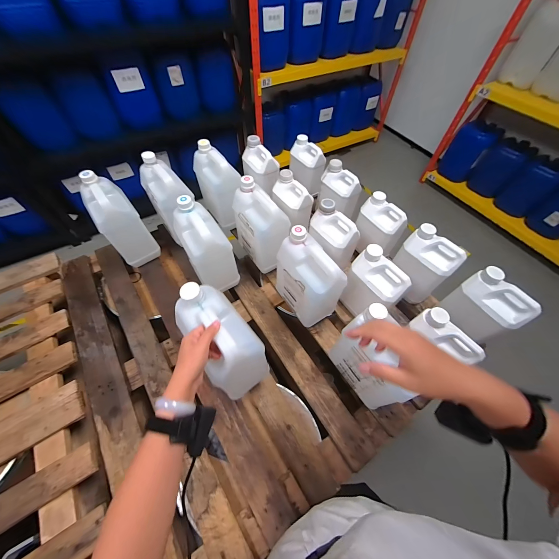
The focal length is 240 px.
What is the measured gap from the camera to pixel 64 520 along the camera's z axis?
580 mm

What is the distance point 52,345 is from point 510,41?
3.003 meters

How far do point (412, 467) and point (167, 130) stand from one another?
2.292 metres

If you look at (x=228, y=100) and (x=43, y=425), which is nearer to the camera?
(x=43, y=425)

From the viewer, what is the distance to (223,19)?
1484mm

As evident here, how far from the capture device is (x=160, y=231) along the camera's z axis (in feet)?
3.434

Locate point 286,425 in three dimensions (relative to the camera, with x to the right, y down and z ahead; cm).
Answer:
(1.9, 39.9, 66.2)

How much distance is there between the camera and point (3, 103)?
1.305 meters

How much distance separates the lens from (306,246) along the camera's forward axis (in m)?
0.629

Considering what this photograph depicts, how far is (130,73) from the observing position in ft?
4.673

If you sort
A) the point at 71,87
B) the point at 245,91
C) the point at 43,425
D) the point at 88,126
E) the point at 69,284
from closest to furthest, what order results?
the point at 43,425
the point at 69,284
the point at 71,87
the point at 88,126
the point at 245,91

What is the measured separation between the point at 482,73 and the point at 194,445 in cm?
270.1

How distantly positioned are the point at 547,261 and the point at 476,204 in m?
0.691

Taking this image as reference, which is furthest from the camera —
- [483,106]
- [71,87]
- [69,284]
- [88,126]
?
[483,106]

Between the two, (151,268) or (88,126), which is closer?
(151,268)

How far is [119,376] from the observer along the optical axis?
736 millimetres

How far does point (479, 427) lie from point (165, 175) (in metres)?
0.927

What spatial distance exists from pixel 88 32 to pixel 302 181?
1.404m

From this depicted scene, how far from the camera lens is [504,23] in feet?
5.048

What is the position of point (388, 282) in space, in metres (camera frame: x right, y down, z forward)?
(0.299, 0.008, 0.667)

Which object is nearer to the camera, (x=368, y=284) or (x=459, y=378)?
(x=459, y=378)

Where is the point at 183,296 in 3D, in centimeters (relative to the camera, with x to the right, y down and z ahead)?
(-19.1, 3.4, 48.2)

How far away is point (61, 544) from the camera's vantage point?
54.7 centimetres
